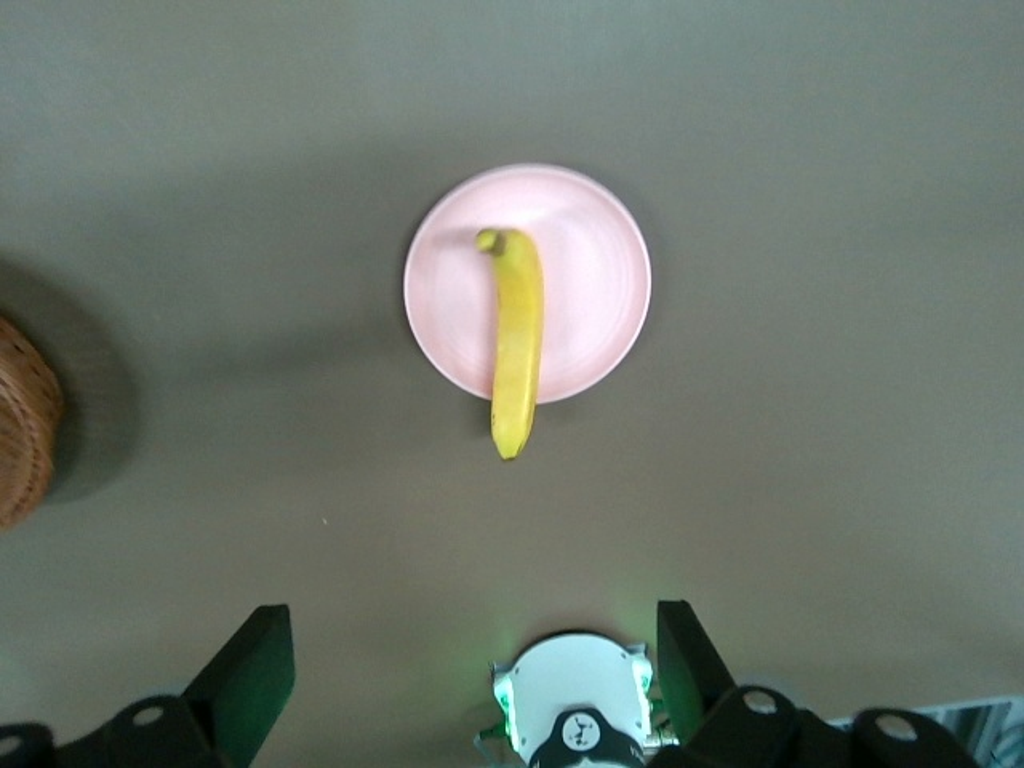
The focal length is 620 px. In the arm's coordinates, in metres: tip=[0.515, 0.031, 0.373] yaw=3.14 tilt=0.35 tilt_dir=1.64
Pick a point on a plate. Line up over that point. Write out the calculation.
Plate: pixel (592, 248)
Going straight down, the gripper lands at: (485, 251)
Offset right in the picture: about 0.086 m
Offset up in the picture: about 0.000 m
Picture right, in the arm's axes = (cos(yaw), sin(yaw)) = (cos(3.14), sin(3.14)) = (-1.000, 0.002)
Picture up, in the arm's axes = (-sin(yaw), cos(yaw)) = (-0.002, -1.000)
Move = offset right * picture right + offset up * picture up = 0.086 * (-1.000, 0.002) + 0.000 * (-0.002, -1.000) = (-0.086, 0.000) m
New position = tip + move = (0.515, 0.031) + (-0.086, 0.000) = (0.429, 0.031) m
Length of the move = sqrt((-0.086)^2 + 0.000^2) = 0.086 m
Lined up to begin with (within 0.02 m)? 0.086 >= 0.02, so no
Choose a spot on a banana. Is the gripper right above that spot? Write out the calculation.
Banana: pixel (509, 247)
Going straight down, the gripper lands at: (485, 251)
Offset right in the picture: about 0.018 m
Offset up in the picture: about 0.012 m
Picture right, in the arm's axes = (cos(yaw), sin(yaw)) = (cos(3.14), sin(3.14)) = (-1.000, 0.002)
Picture up, in the arm's axes = (-sin(yaw), cos(yaw)) = (-0.002, -1.000)
Move = offset right * picture right + offset up * picture up = 0.018 * (-1.000, 0.002) + 0.012 * (-0.002, -1.000) = (-0.018, -0.012) m
New position = tip + move = (0.515, 0.031) + (-0.018, -0.012) = (0.497, 0.019) m
Length of the move = sqrt((-0.018)^2 + (-0.012)^2) = 0.022 m
Lined up (within 0.02 m)? 0.022 >= 0.02, so no
